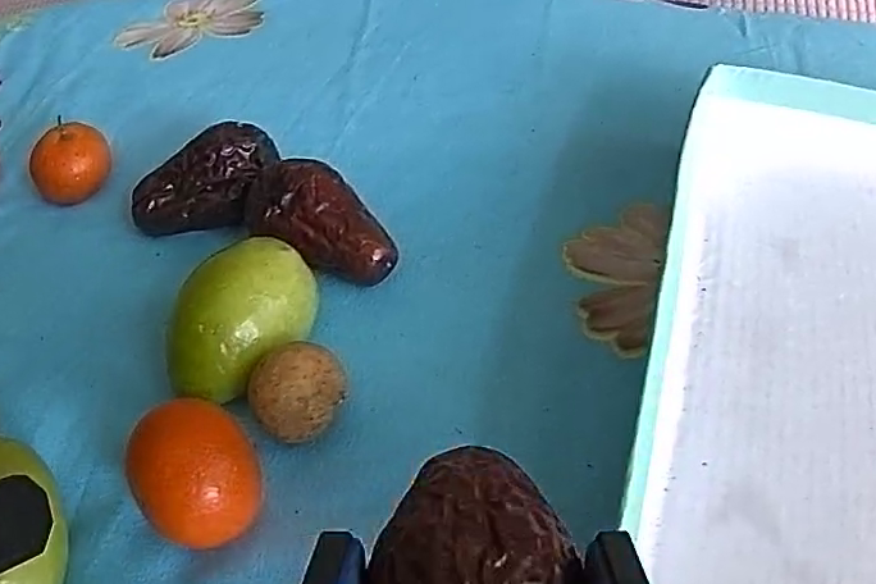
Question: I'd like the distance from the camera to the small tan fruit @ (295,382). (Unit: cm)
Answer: 19.0cm

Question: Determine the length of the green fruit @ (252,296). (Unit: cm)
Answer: 4.8cm

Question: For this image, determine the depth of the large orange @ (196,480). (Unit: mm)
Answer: 167mm

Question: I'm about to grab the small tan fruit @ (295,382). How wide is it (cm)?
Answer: 2.5cm

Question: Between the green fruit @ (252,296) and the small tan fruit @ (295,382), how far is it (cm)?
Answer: 2.9cm

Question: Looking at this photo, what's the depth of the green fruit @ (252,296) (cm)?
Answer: 20.2cm

